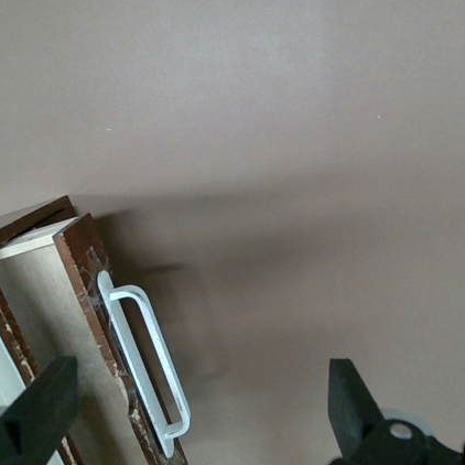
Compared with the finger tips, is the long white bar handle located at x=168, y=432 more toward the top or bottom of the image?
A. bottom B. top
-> A
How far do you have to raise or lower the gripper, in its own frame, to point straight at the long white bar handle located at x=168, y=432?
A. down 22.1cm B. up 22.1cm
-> A
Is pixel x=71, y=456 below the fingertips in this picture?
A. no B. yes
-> B
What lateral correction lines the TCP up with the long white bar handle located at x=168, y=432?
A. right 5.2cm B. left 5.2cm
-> B
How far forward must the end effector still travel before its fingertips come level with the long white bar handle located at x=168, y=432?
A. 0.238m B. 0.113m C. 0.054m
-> A
